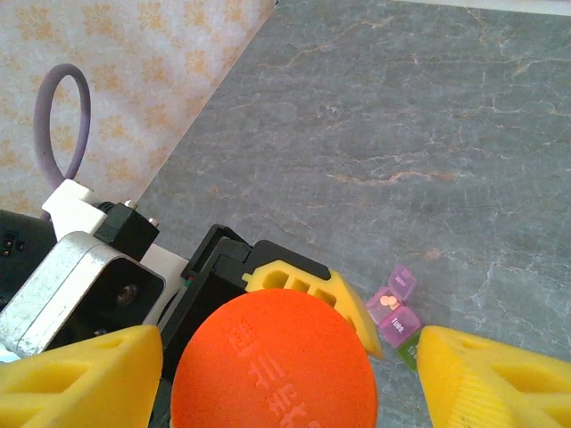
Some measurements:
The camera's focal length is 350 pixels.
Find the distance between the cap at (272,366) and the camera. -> 0.083 m
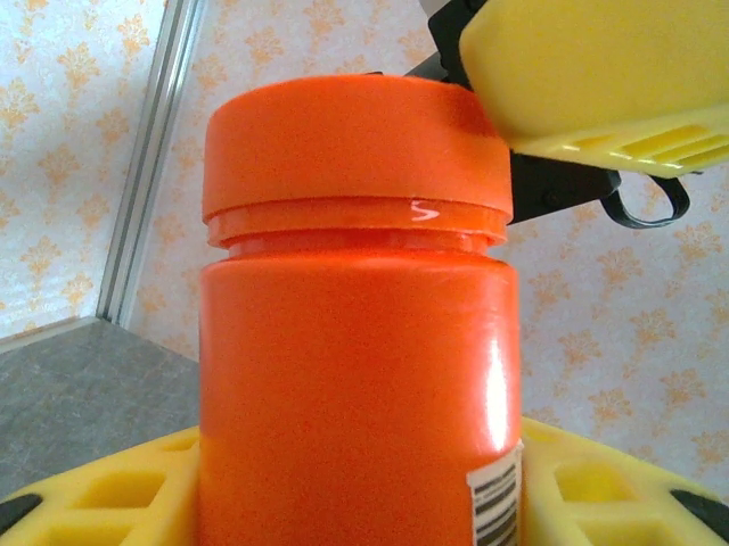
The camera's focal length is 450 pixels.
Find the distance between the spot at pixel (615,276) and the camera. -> 0.598 m
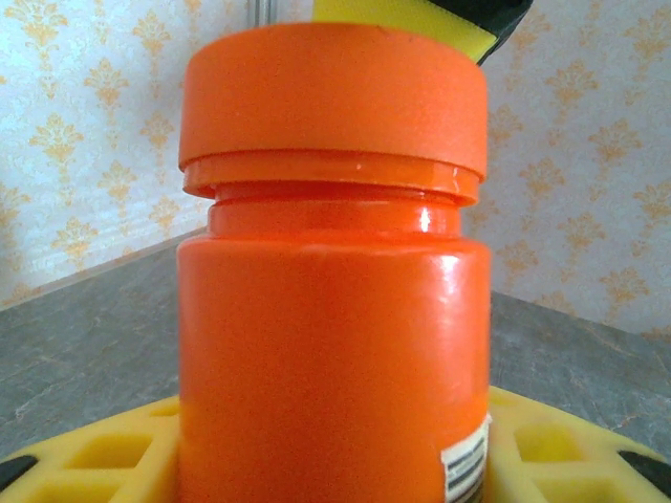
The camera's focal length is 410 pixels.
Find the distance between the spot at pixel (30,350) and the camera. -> 0.379 m
